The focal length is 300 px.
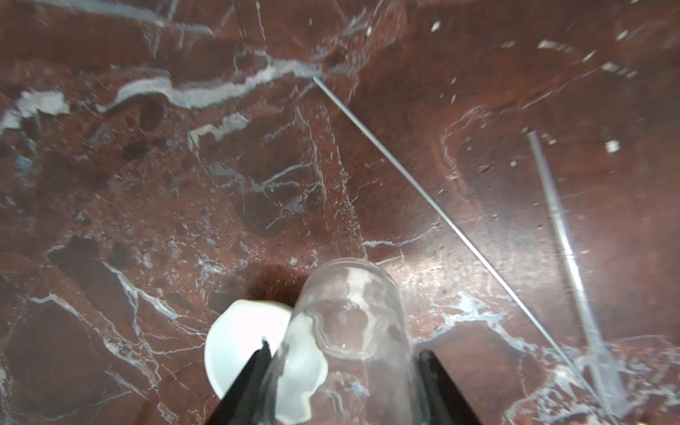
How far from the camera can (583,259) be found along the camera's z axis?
148 mm

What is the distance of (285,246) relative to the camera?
0.549 feet

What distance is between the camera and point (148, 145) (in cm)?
16.5

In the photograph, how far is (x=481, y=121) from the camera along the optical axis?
14.0cm

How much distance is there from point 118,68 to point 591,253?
0.261 m

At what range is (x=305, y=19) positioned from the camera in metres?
0.140

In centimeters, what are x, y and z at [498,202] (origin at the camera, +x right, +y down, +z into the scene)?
(8.0, -0.5, 14.7)

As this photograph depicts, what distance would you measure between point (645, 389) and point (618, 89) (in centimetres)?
14.7

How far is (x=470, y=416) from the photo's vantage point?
0.227 feet

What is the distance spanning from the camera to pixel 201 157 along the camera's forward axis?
0.162 metres

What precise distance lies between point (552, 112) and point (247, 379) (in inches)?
6.31

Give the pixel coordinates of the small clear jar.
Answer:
[353, 301]

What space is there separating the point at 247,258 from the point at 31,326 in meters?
0.162

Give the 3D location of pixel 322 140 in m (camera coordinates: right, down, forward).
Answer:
(-0.009, -0.035, 0.152)

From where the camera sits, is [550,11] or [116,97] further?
[116,97]

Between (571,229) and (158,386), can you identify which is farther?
(158,386)

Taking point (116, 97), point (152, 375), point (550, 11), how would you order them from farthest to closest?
point (152, 375)
point (116, 97)
point (550, 11)

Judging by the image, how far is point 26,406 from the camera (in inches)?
8.64
